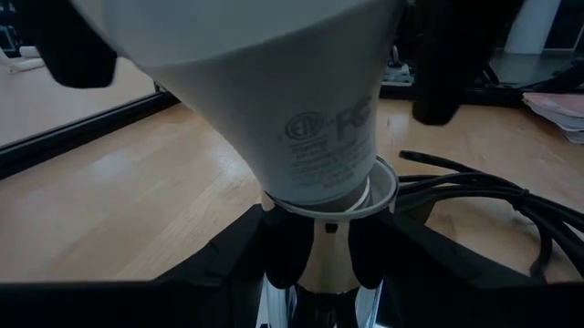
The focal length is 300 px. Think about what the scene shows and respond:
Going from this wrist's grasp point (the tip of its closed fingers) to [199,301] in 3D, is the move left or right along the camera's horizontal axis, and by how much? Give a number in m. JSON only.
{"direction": "left", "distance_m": 0.024}

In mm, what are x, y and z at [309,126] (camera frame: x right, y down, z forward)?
(3, -8, 60)

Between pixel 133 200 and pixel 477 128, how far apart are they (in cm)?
35.0

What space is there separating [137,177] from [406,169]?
22.5 centimetres

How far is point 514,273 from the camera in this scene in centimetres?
6.0

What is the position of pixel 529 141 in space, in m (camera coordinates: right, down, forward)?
(0.240, -0.025, 0.298)

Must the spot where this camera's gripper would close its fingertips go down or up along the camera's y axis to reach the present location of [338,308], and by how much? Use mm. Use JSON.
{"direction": "down", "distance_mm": 25}

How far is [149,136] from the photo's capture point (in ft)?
1.055

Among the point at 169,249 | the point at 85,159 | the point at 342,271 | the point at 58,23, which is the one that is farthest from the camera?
the point at 85,159

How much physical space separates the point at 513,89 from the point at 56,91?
695mm

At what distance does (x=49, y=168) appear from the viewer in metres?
0.258

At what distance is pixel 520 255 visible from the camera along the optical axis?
0.534ft

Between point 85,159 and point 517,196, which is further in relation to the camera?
point 85,159

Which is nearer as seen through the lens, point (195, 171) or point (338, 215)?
point (338, 215)

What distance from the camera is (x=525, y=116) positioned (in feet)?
1.198

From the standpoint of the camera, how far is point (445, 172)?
24.4 centimetres

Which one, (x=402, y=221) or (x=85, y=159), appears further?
(x=85, y=159)

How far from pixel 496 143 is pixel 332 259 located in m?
0.290

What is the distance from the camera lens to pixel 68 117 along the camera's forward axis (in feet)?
1.182

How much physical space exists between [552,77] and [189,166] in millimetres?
478

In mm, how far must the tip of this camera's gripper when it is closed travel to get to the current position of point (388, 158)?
177

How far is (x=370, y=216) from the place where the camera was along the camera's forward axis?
0.082m

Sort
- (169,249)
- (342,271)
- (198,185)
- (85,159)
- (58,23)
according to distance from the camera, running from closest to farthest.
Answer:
(58,23)
(342,271)
(169,249)
(198,185)
(85,159)

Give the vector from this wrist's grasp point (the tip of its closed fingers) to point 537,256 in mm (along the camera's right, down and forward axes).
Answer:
(125, 31, 53)

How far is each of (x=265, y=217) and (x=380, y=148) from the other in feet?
0.721

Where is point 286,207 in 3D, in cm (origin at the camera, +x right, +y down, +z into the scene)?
(-0.2, 1.1, 8.0)

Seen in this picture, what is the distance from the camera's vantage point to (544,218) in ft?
0.558
